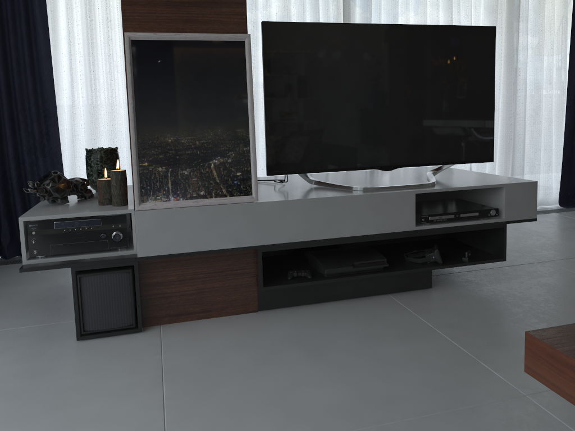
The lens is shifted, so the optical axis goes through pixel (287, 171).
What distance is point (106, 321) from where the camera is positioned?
1.98 metres

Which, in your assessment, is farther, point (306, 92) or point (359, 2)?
point (359, 2)

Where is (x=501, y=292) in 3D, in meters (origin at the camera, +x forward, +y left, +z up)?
(2.36, -1.02, -0.58)

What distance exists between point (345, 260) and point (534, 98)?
286 cm

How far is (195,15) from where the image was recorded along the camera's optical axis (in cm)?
201

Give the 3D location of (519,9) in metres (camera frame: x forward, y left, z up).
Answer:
(4.06, -1.90, 1.33)

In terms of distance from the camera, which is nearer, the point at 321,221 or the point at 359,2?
the point at 321,221

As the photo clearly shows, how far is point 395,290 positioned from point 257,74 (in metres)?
1.90

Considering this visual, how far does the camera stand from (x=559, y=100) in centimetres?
429

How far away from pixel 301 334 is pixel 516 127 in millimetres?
3130

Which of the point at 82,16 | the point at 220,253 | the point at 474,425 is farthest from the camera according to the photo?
the point at 82,16

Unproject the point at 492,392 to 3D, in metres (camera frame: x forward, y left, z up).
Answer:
(1.52, -0.63, -0.68)

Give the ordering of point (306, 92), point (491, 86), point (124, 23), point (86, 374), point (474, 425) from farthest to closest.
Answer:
point (491, 86) > point (306, 92) > point (124, 23) > point (86, 374) > point (474, 425)

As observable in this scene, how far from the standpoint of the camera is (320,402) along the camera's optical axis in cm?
150

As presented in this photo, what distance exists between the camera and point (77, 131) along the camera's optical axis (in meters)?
3.34

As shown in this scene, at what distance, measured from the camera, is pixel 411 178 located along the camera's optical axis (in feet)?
8.86

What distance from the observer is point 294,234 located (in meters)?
2.15

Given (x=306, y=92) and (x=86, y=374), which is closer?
(x=86, y=374)

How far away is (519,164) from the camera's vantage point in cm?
424

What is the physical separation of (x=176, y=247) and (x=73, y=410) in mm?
699

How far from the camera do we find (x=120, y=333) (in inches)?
78.8

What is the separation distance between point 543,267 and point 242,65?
196cm

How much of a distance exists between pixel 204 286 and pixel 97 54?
1970 mm
